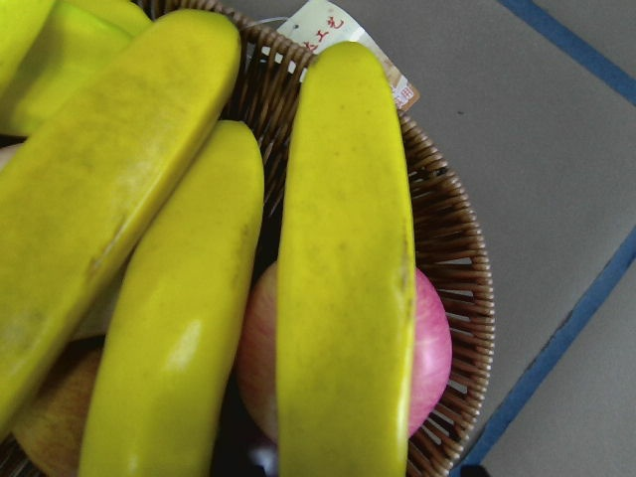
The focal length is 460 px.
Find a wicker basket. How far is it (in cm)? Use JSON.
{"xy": [451, 255], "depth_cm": 19.2}
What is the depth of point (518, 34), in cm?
22.4
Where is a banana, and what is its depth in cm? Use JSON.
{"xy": [345, 258], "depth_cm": 11.9}
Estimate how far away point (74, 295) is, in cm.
12.4
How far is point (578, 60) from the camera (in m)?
0.23
